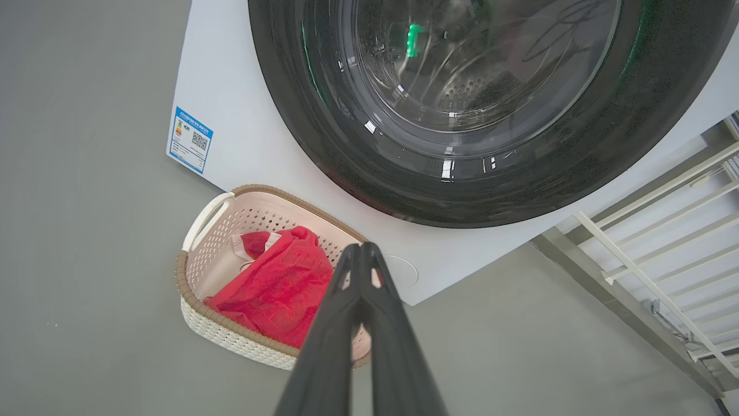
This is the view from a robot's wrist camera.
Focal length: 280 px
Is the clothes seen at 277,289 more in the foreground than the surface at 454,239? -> yes
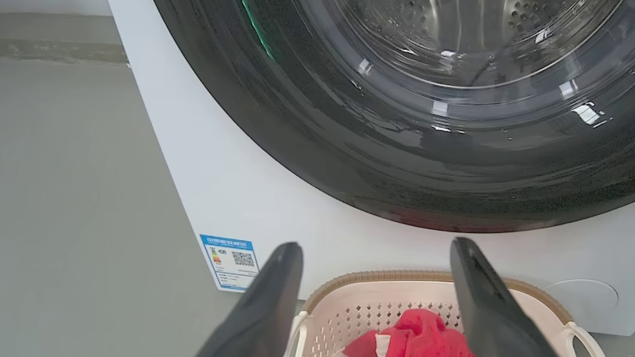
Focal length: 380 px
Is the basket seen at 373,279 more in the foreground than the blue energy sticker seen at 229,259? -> yes
